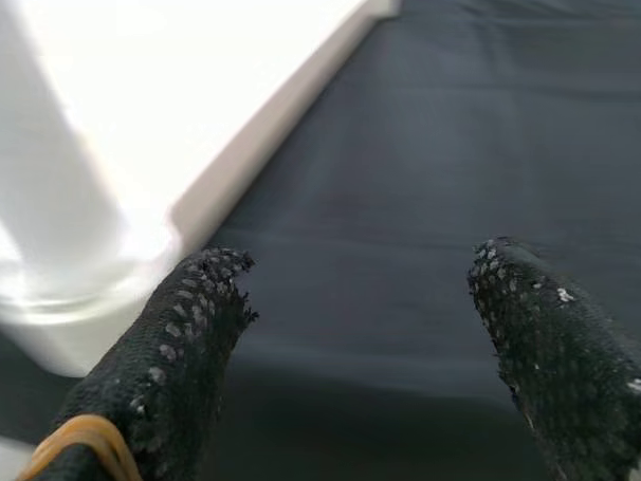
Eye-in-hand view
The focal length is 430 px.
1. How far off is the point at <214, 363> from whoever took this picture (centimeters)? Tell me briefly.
The camera is 7.6 cm from the point at <214, 363>.
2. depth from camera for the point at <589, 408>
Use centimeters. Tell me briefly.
Somewhere near 6.2 cm.
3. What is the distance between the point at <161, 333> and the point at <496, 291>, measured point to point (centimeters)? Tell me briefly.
Around 6.4 cm.
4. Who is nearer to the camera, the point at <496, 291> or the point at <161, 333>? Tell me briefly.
It looks like the point at <161, 333> is nearer.
